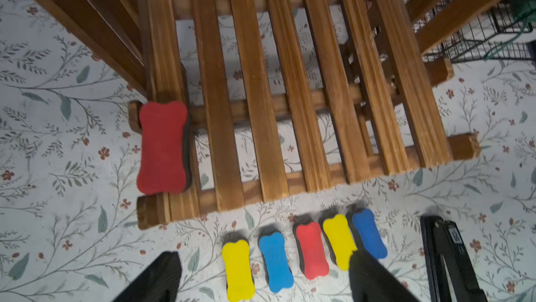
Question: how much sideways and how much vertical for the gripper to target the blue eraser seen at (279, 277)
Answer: 0.025 meters to the right, 0.203 meters down

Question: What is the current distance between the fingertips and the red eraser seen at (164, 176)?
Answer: 0.104 meters

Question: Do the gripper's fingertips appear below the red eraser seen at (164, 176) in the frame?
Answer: yes

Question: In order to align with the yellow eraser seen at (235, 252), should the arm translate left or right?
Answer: left

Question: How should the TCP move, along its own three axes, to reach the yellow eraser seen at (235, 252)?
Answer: 0.036 meters to the left, 0.174 meters down, 0.136 meters forward

